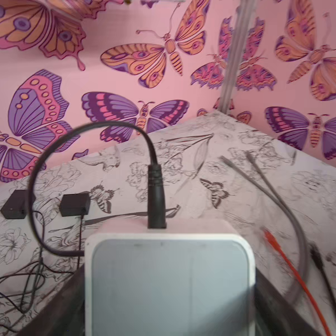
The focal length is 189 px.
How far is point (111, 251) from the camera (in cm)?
7.5
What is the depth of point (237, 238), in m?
0.08
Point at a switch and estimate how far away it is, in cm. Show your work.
Position in the image: (168, 276)
Edges: (85, 277), (255, 277)
Span in the image = 255 - 85 = 170 px
Physical span ≈ 6.8 cm
Depth = focal length × physical span / span in the image = 189 × 6.8 / 170 = 7.6 cm
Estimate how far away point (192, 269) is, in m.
0.07
